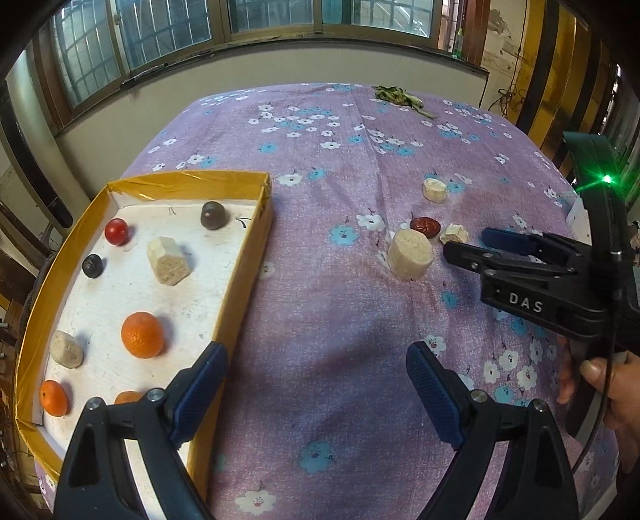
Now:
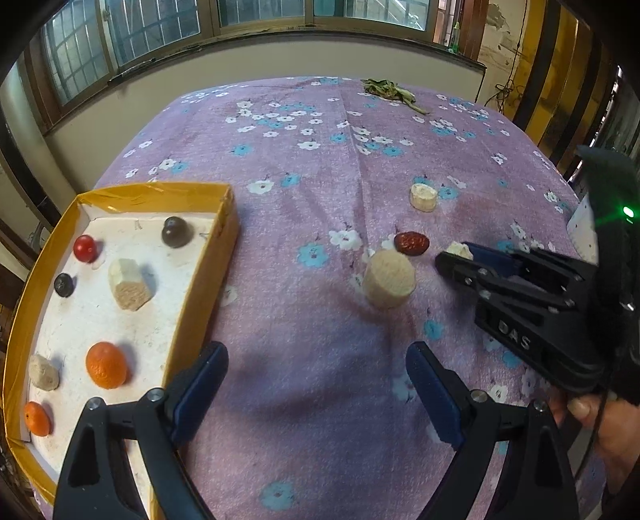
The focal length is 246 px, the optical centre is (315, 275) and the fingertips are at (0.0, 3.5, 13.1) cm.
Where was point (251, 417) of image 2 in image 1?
[291, 377]
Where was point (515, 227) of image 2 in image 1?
[517, 218]
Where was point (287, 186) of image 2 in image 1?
[315, 179]
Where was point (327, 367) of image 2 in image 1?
[361, 329]
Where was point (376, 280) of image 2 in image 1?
[401, 252]
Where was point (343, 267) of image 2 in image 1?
[371, 244]
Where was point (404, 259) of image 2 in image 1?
[423, 236]
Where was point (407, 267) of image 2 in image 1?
[426, 243]
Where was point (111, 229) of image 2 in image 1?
[142, 215]
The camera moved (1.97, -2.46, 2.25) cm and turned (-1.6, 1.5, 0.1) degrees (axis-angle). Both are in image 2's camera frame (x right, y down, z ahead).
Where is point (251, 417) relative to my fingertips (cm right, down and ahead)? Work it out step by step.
In image 1: (291, 377)
Lens distortion: too large to triangulate
Depth by eye ~ 12.9 cm
Right of the camera ~ -3.9 cm
Down from the camera ~ 8.7 cm
From the fingertips = (right, down, depth) - fingertips = (-3.9, 8.7, 12.9) - (0.0, 3.5, 13.1) = (-3.9, 5.2, -0.2) cm
Is that point where the fingertips would close? no
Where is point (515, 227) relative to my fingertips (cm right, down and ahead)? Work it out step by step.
In image 1: (517, 218)
Lens distortion: too large to triangulate
Depth by eye ~ 21.1 cm
Right of the camera ~ 23.1 cm
Down from the camera ~ -5.6 cm
From the fingertips = (right, down, depth) - fingertips = (23.1, -5.6, 21.1) - (0.0, 3.5, 13.1) = (23.1, -9.1, 8.0) cm
Is that point where the fingertips would close? no
